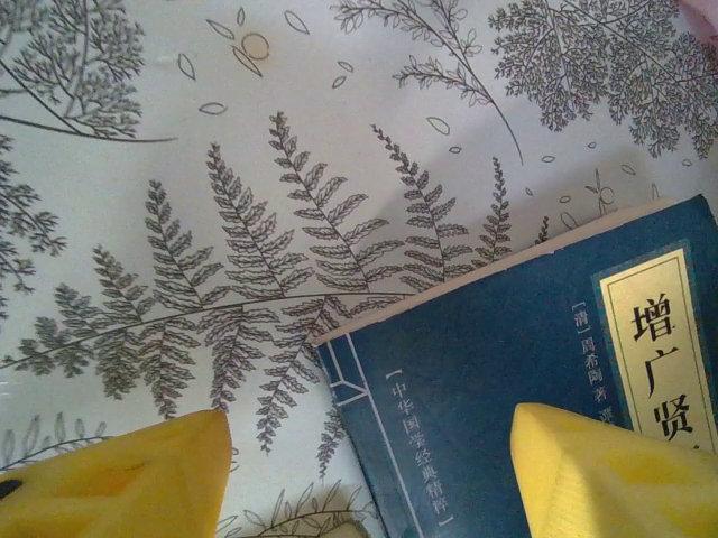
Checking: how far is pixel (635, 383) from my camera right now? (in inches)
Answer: 5.4 in
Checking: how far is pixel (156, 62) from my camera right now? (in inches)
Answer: 4.4 in
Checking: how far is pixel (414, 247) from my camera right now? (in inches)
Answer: 5.3 in
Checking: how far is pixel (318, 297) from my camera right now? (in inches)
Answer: 4.9 in
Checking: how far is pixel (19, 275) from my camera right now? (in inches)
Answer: 4.0 in
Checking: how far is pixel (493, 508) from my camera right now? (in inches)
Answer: 5.1 in
